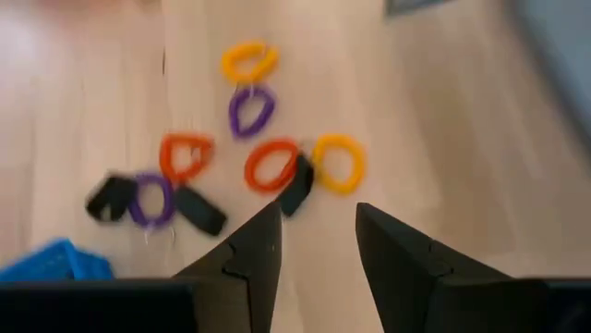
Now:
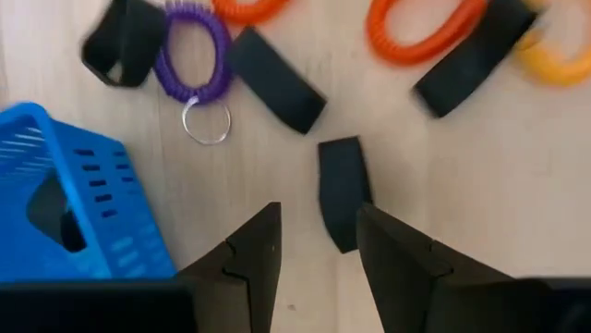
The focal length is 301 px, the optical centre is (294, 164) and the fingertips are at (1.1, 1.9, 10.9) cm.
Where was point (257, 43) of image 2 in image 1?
[187, 190]
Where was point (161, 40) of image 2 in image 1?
[132, 194]
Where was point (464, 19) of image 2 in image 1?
[291, 167]
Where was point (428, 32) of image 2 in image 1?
[277, 174]
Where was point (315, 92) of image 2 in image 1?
[220, 212]
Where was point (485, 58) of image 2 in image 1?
[304, 186]
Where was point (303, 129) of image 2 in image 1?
[215, 233]
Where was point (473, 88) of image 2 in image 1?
[300, 200]
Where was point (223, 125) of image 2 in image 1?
[169, 238]
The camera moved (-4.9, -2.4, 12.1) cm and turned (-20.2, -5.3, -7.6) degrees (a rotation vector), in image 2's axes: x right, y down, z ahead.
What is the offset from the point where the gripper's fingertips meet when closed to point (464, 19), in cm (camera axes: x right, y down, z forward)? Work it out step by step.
In image 1: (291, 167)
Lens distortion: small
With the camera's turn undone = (291, 167) rotated by (20.2, 5.3, 7.6) degrees = (327, 58)
Parallax in x = 327 − 464 = -137 px
Pixels from centre = 327 − 294 = 33 px
Depth = (focal length × move right − pixels from centre × move ahead) / parallax = (301 × (-4.9) − 33 × 12.1) / (-137) = (-1474.9 − 399.3) / (-137) = -1874.2 / (-137) = 13.7 cm
Right of the camera = (x − centre x) × depth / focal length = (464 − 294) × 13.7 / 301 = 7.7 cm
Down from the camera = (y − centre y) × depth / focal length = (19 − 164) × 13.7 / 301 = -6.6 cm
Offset = (right, down, depth) − fingertips = (7.7, -6.6, 13.7) − (1.1, 1.9, 10.9) = (6.6, -8.5, 2.8) cm
Between the fingers? no
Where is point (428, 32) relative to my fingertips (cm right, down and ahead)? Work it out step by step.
In image 1: (277, 174)
Lens distortion: small
With the camera's turn undone = (277, 174) rotated by (20.2, 5.3, 7.6) degrees = (311, 64)
Parallax in x = 311 − 428 = -117 px
Pixels from centre = 311 − 294 = 17 px
Depth = (focal length × move right − pixels from centre × move ahead) / parallax = (301 × (-4.9) − 17 × 12.1) / (-117) = (-1474.9 − 205.7) / (-117) = -1680.6 / (-117) = 14.4 cm
Right of the camera = (x − centre x) × depth / focal length = (428 − 294) × 14.4 / 301 = 6.4 cm
Down from the camera = (y − centre y) × depth / focal length = (32 − 164) × 14.4 / 301 = -6.3 cm
Offset = (right, down, depth) − fingertips = (6.4, -6.3, 14.4) − (1.1, 1.9, 10.9) = (5.3, -8.2, 3.5) cm
Between the fingers? no
